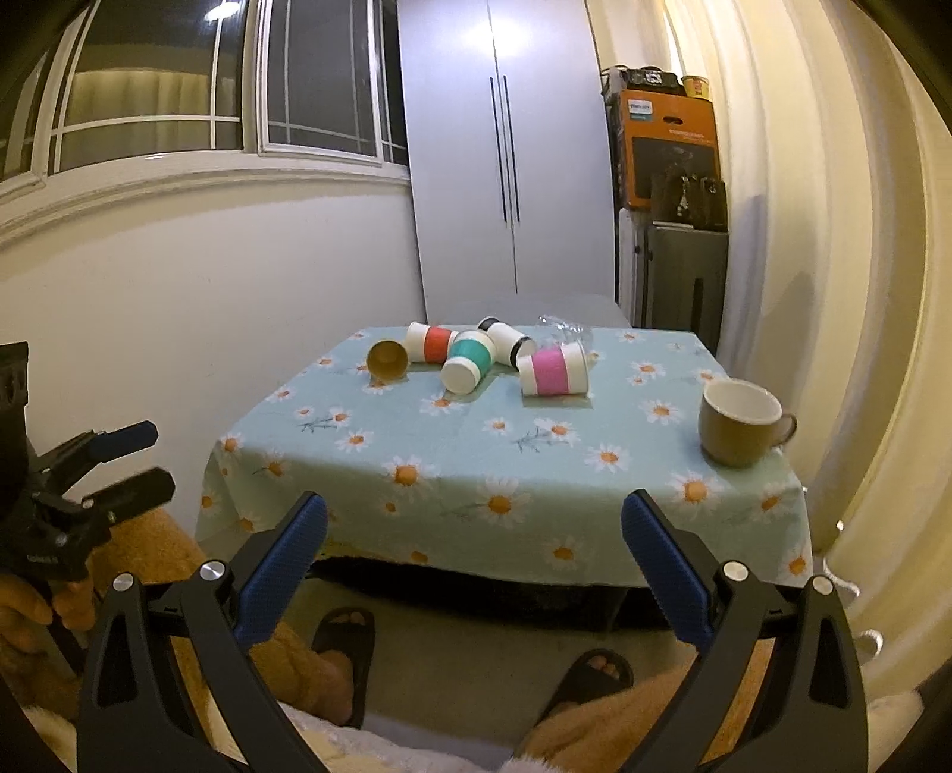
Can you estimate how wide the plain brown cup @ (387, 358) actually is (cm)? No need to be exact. 7
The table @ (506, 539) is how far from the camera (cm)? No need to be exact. 38
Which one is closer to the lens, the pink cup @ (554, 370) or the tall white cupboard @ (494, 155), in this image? pink cup
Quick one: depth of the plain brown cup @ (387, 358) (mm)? 595
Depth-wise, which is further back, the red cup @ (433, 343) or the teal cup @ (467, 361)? red cup
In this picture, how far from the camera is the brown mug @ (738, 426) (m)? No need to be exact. 0.29
